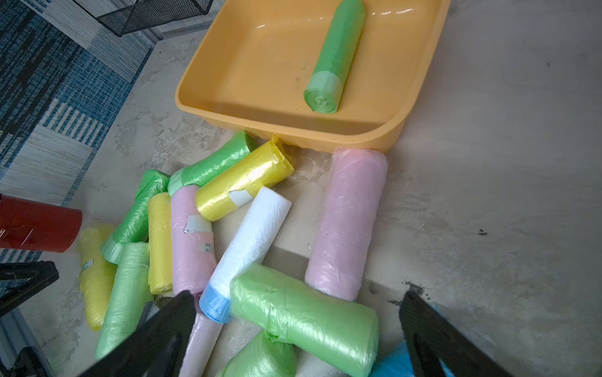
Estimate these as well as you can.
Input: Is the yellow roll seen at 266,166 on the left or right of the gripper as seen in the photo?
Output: left
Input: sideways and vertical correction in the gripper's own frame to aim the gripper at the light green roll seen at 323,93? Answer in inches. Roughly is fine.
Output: right by 1 in, up by 3 in
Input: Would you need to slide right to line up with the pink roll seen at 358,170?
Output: yes
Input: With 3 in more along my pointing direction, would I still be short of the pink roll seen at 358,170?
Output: yes
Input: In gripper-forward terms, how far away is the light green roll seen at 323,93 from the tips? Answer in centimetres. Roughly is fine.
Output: around 22 cm
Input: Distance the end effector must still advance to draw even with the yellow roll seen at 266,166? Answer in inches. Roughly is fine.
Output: around 7 in
